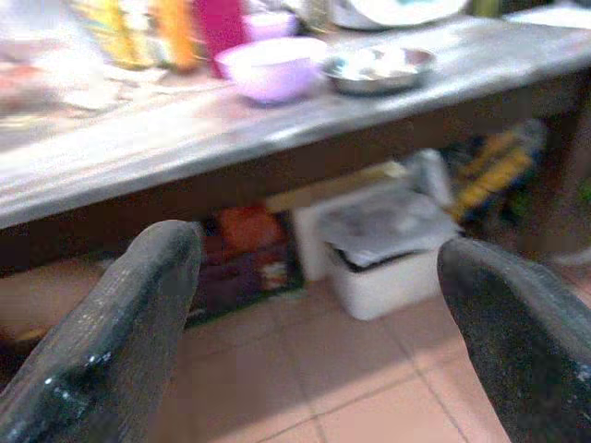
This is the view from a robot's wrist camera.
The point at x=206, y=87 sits 25.3 in from the camera.
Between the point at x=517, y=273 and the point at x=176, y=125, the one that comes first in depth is the point at x=517, y=273.
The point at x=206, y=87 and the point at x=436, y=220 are 25.3 in apart.
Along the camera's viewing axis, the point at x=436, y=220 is 37.7 in out.
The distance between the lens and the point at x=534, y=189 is 30.4 in.
